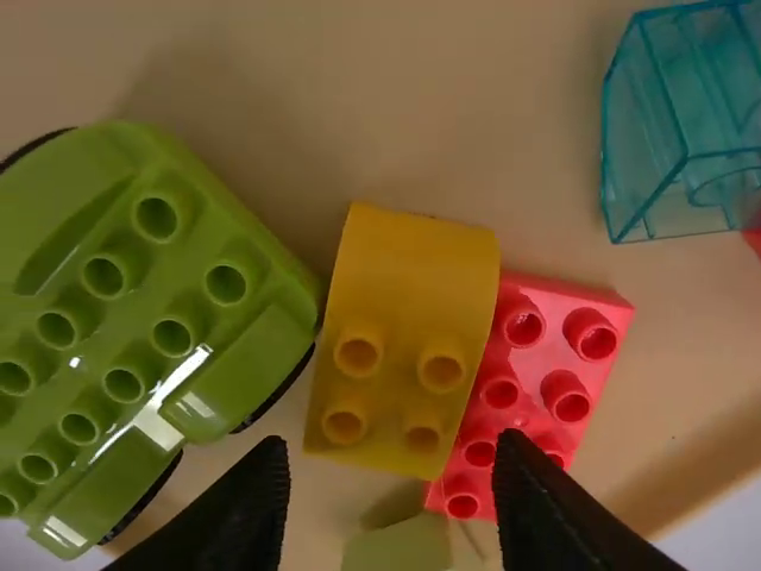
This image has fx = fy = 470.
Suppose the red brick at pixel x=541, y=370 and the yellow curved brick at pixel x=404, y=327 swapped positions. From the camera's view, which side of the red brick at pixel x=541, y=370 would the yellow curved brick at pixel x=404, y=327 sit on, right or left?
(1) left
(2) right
(2)
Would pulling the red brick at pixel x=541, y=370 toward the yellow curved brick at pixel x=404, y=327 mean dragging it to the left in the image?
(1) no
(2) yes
(2)
